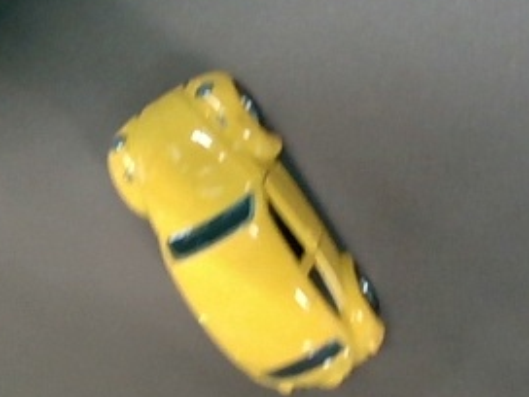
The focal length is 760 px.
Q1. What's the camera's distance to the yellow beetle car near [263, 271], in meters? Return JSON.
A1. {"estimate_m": 0.216}

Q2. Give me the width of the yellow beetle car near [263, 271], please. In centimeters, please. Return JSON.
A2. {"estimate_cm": 4.8}

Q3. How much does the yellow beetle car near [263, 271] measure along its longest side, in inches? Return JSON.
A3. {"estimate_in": 4.1}

